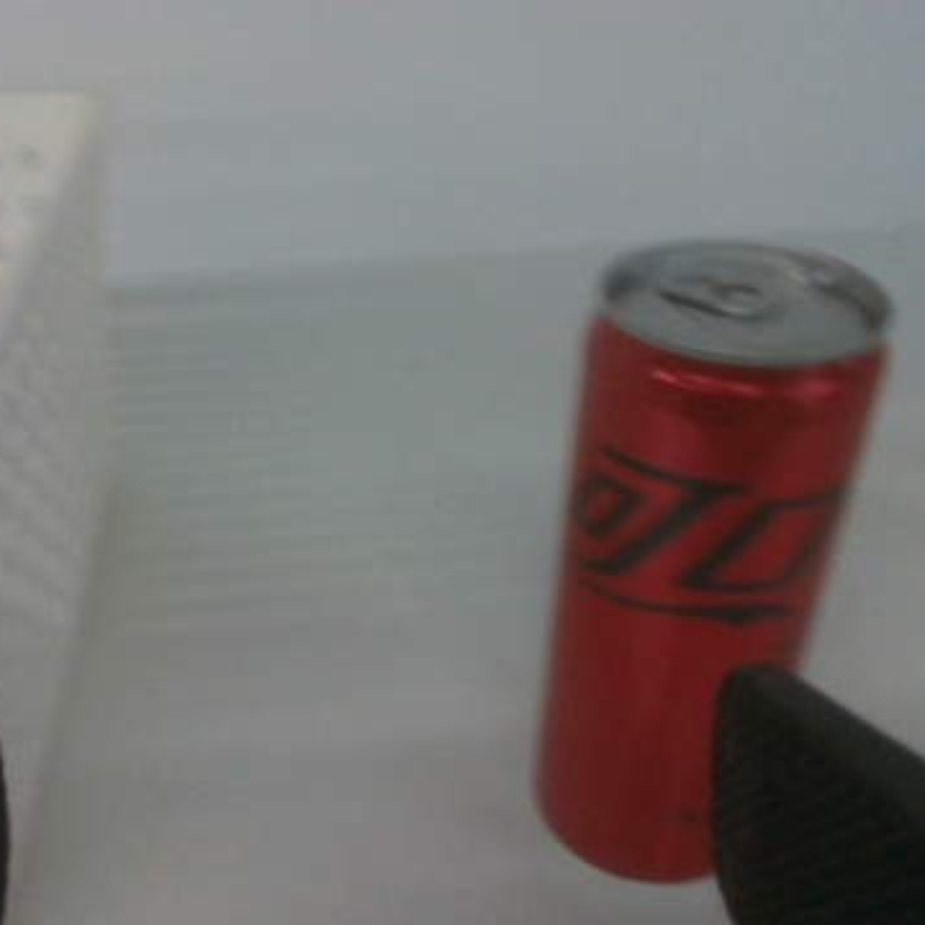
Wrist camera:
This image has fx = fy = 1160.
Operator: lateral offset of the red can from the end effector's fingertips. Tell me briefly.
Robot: Close to 0.070 m to the right.
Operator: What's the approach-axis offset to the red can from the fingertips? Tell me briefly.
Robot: About 0.105 m along the axis.
